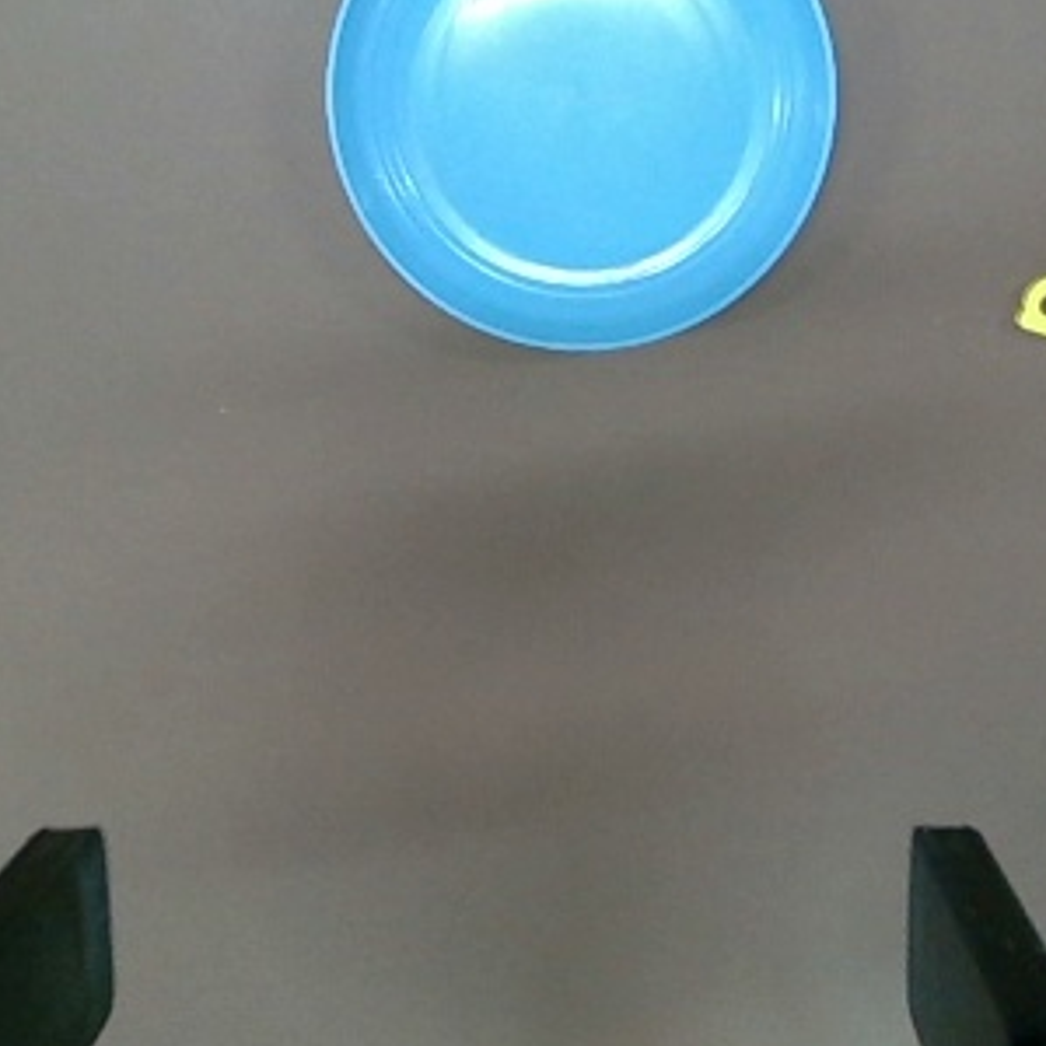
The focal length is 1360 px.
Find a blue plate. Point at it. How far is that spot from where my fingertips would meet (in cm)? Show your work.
Where the fingertips would meet: at (514, 857), depth ≈ 16.4 cm
Blue plate: at (582, 64), depth ≈ 54.0 cm
Ahead = object depth − fingertip depth = 54.0 − 16.4 = 37.6 cm
Right of the fingertips ≈ 0.4 cm
Down from the fingertips ≈ -17.4 cm
Straight-line distance = √(ahead² + right² + down²) = √(37.6² + 0.4² + (-17.4)²) = 41.4 cm
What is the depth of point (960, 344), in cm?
57.1
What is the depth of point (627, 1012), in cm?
64.6
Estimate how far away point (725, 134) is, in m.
0.545
